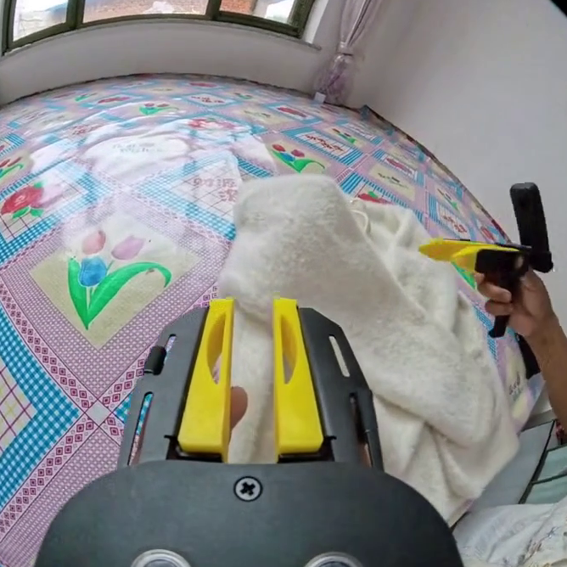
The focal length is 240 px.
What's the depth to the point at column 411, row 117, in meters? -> Around 1.270 meters.
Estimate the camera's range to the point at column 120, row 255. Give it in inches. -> Depth: 9.9 inches.
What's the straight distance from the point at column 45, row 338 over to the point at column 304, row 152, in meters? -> Close to 0.675 meters.
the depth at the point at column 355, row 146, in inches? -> It's roughly 32.5 inches from the lens.
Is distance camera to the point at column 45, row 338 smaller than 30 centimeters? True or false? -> True
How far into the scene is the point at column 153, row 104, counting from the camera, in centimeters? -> Close to 61.4 centimeters.
